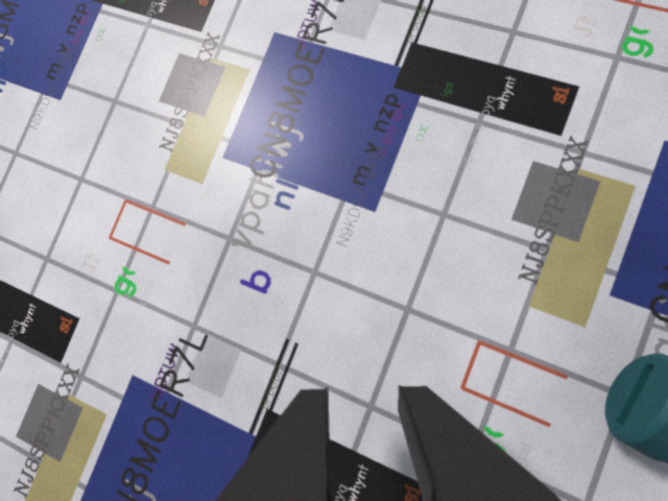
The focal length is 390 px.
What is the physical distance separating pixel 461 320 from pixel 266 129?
0.367ft

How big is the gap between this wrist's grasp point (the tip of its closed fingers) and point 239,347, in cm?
6.9

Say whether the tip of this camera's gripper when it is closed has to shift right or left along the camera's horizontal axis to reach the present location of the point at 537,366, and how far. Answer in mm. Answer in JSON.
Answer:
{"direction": "right", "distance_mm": 65}

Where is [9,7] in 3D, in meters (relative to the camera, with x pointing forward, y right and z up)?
(0.200, -0.164, 0.123)

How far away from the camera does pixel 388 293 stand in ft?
0.503

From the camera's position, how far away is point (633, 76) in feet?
0.486

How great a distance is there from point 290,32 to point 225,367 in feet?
0.479

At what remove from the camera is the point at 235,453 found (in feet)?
0.511

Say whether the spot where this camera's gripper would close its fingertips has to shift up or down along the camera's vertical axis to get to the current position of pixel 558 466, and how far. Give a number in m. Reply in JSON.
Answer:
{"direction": "down", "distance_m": 0.034}

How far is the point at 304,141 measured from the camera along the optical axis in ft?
0.545

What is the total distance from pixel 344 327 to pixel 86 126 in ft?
0.499

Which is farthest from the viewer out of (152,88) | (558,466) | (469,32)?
(152,88)

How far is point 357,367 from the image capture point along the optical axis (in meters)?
0.152

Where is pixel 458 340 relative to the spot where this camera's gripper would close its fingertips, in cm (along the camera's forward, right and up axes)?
(3.8, 3.9, 0.7)

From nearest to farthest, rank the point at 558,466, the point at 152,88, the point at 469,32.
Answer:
the point at 558,466 < the point at 469,32 < the point at 152,88

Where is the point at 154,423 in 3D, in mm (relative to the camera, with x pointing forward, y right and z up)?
(162, -74, -71)

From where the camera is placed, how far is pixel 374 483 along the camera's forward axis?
146 mm

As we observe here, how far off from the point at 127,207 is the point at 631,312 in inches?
8.07

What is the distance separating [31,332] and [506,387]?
0.660 ft

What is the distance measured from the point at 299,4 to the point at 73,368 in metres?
0.187

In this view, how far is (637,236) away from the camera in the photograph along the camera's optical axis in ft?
0.465

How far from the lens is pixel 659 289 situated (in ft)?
0.455

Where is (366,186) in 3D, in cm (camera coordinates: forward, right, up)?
(16.0, 1.3, 2.6)

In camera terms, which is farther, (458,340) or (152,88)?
(152,88)

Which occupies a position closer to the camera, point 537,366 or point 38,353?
point 537,366

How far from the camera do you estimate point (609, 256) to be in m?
0.142

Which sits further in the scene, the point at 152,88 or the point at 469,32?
the point at 152,88
